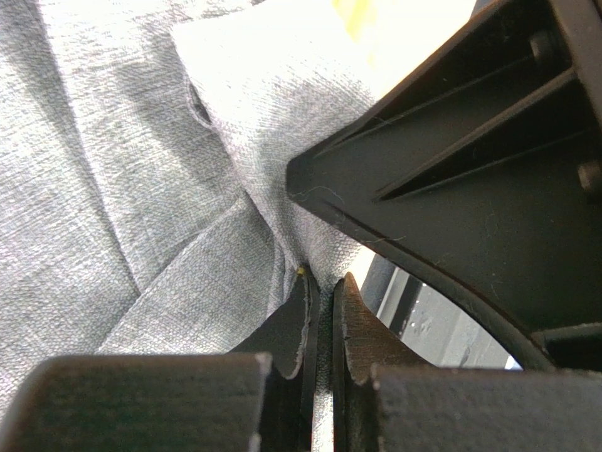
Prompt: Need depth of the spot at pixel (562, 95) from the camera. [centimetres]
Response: 6.7

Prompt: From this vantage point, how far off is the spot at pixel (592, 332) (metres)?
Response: 0.059

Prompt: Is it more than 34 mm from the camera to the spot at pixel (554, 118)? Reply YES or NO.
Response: YES

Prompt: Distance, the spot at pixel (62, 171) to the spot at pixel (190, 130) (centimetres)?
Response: 3.7

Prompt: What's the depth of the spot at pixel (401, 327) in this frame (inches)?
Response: 8.2

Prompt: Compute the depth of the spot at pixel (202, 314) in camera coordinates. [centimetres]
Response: 14.2

